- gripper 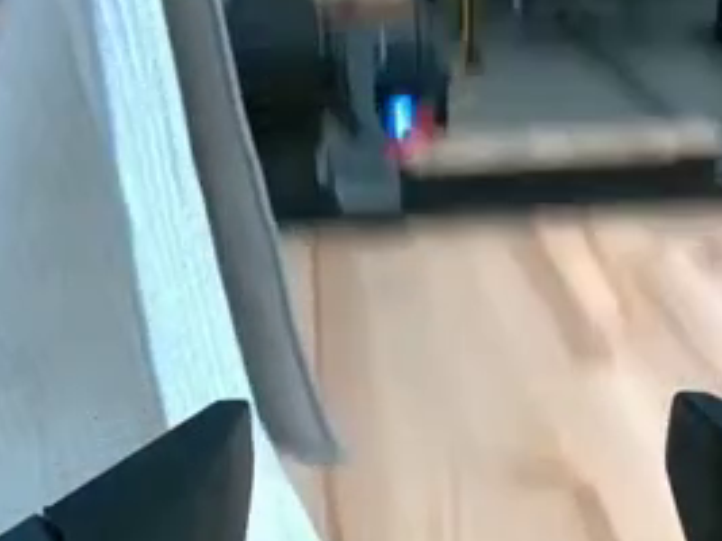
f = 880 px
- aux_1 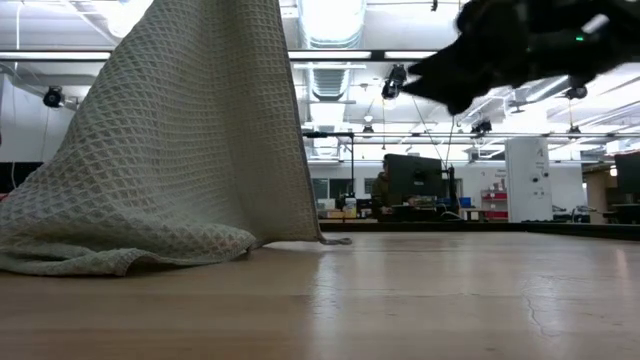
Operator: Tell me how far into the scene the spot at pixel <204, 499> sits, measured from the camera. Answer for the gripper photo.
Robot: approximately 0.3 ft
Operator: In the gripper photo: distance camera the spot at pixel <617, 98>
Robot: approximately 12.7 ft
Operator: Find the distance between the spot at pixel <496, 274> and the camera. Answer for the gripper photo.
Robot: approximately 1.9 ft
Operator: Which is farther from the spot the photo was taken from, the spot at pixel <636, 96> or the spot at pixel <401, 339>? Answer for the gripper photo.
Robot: the spot at pixel <636, 96>
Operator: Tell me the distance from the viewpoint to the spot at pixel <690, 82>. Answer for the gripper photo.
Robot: approximately 13.3 ft
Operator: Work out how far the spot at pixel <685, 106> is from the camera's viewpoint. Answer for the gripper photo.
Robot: approximately 12.2 ft
